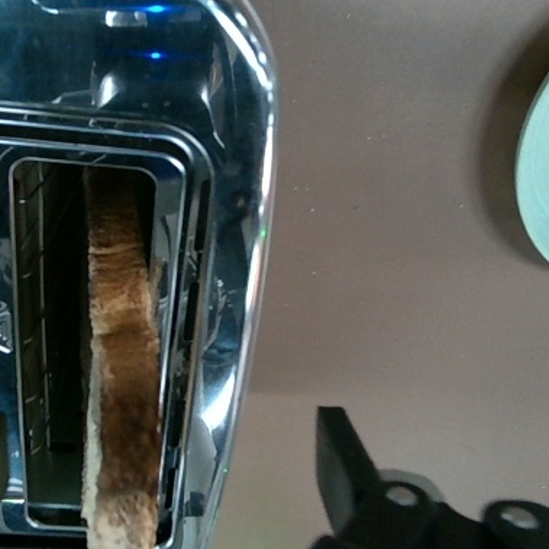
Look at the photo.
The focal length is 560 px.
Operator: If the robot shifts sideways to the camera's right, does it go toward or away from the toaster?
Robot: away from
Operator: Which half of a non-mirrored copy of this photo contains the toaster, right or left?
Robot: left
